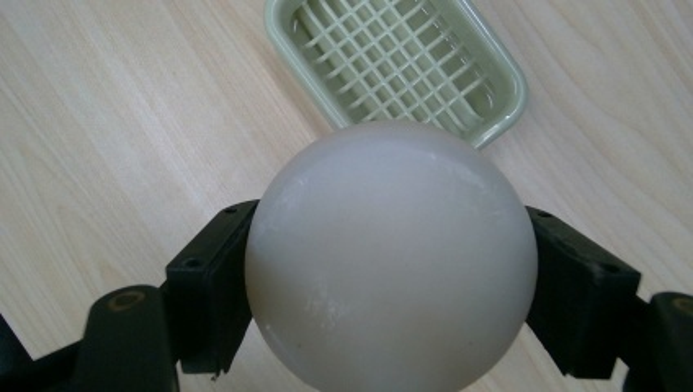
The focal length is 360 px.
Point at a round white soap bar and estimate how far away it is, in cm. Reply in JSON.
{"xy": [391, 255], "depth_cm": 7.2}
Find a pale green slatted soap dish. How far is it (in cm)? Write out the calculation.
Pixel: (391, 59)
Edge pixels: (296, 74), (520, 74)
Size in pixels = 520 − 296 = 224 px
Actual size ≈ 10.5 cm
Distance from the camera = focal length × actual size ÷ size in pixels = 360 × 10.5 ÷ 224 = 16.9 cm
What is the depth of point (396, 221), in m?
0.071
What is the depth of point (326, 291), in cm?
7.4
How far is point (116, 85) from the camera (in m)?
0.204
